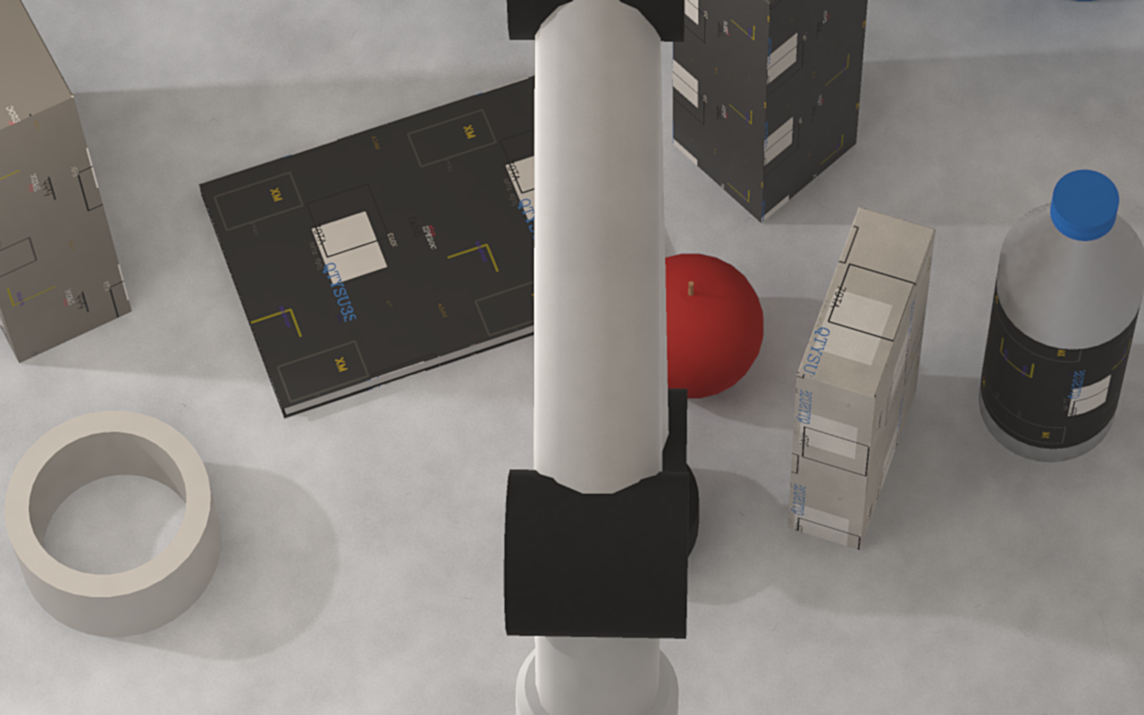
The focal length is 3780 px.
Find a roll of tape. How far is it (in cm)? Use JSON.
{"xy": [85, 463], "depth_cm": 185.6}
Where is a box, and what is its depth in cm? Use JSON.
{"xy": [859, 377], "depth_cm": 170.5}
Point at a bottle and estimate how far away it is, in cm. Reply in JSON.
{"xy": [1062, 322], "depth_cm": 174.1}
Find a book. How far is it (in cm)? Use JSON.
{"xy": [386, 247], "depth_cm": 191.9}
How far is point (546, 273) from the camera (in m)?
1.227
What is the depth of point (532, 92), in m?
1.960
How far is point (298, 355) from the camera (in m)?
1.892
